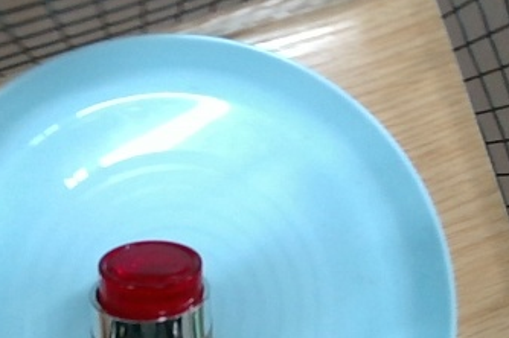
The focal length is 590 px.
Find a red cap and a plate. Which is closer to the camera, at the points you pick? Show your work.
Red cap: at (150, 279), depth ~ 12.2 cm
Plate: at (208, 143), depth ~ 20.9 cm
Comparison: 12.2 < 20.9
Closer: red cap
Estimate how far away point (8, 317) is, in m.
0.202
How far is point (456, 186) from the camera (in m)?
0.224
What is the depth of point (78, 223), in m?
0.204
